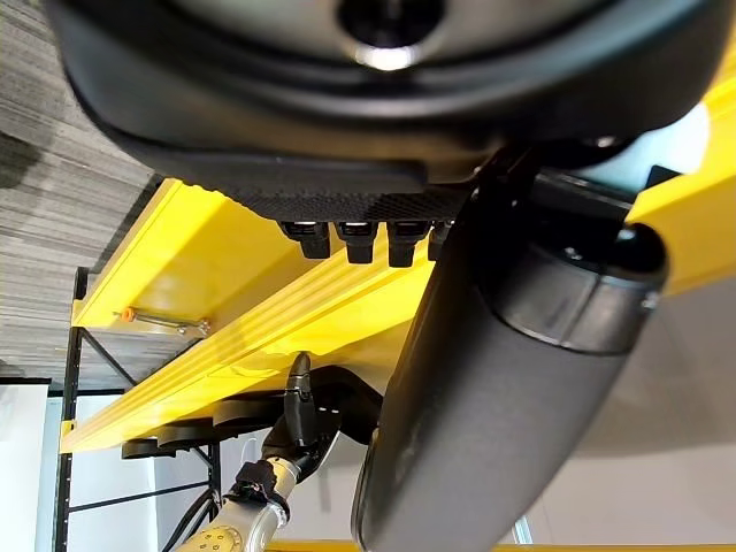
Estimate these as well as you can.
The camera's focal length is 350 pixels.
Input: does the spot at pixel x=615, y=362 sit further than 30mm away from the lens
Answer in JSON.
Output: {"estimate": true}
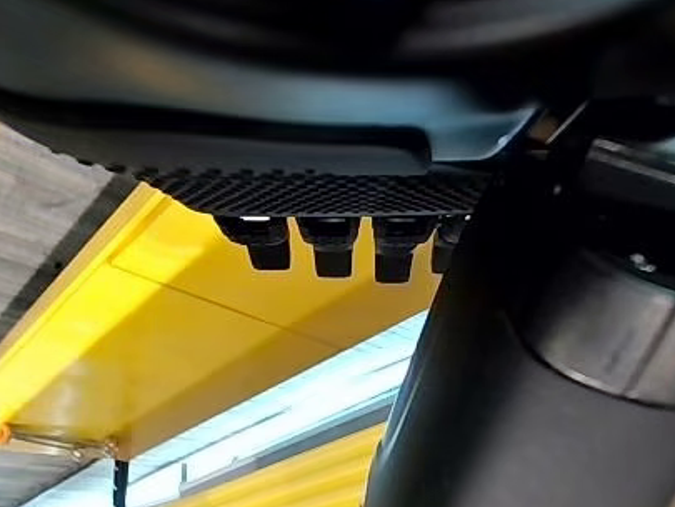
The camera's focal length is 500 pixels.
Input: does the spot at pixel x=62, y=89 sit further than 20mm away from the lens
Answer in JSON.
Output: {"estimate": true}
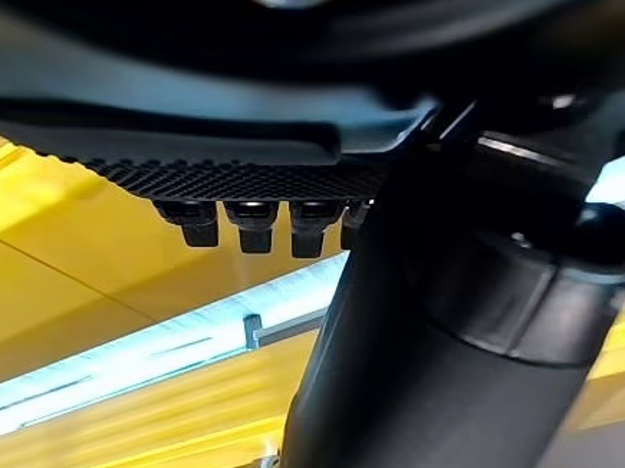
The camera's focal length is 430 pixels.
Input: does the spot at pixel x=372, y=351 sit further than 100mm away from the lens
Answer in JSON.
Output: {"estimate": false}
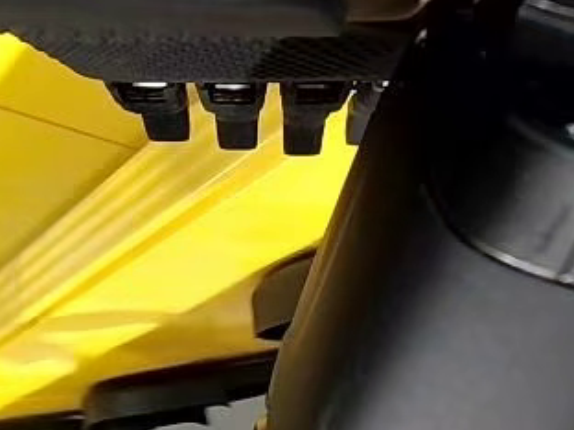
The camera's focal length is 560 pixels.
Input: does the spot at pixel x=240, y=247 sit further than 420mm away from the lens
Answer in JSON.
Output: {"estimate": false}
